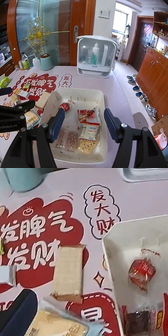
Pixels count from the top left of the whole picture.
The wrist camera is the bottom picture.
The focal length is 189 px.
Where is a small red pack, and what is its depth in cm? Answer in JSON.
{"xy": [142, 270], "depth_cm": 32.7}
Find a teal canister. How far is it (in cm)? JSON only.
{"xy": [21, 169], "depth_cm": 48.6}
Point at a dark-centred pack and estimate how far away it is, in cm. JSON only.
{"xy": [142, 323], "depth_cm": 27.7}
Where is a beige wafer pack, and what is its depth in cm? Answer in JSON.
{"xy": [68, 273], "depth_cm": 35.2}
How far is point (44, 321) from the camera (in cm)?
28.2
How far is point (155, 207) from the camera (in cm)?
47.0
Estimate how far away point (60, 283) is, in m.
0.34
